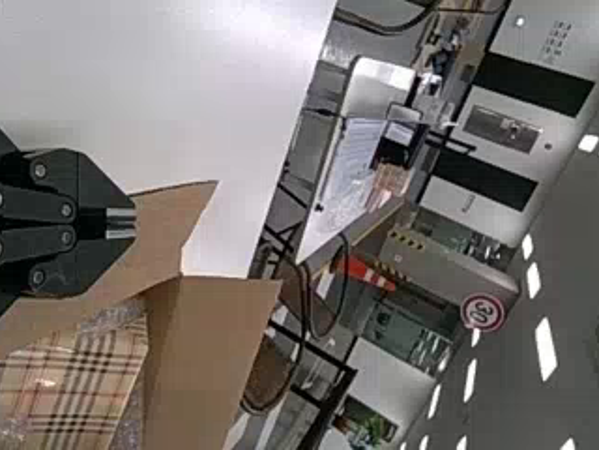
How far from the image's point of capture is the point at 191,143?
1.268 feet

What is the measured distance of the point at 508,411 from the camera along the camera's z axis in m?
5.176

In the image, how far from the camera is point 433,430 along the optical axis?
8.776 m

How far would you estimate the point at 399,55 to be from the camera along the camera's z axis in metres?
4.202

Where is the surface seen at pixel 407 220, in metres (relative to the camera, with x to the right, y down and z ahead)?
(2.770, -0.124, 10.437)

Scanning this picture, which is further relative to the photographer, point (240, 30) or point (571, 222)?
point (571, 222)

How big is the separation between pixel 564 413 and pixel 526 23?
8.211 m

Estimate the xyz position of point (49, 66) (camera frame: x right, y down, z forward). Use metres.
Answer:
(-0.153, -0.097, 0.245)

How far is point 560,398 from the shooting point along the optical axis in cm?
401.6

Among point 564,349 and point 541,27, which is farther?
point 541,27

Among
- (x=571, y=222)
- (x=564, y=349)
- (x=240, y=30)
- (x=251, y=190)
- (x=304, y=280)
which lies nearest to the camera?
(x=240, y=30)

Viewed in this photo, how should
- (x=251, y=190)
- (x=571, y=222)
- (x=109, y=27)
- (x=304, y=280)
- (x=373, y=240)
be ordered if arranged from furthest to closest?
(x=373, y=240) > (x=571, y=222) > (x=304, y=280) > (x=251, y=190) > (x=109, y=27)

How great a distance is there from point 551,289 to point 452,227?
4563 millimetres

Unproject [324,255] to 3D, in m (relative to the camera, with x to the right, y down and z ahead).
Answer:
(0.308, 0.375, 4.942)

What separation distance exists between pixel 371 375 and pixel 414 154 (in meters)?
10.359

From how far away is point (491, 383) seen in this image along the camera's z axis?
21.210ft

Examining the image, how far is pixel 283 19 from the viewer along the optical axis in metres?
0.417

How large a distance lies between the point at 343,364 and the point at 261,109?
201.7 centimetres

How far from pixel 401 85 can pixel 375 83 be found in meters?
0.258

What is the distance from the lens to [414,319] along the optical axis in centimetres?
1157.8

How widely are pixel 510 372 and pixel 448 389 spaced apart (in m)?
4.074

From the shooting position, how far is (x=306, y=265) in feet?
5.916
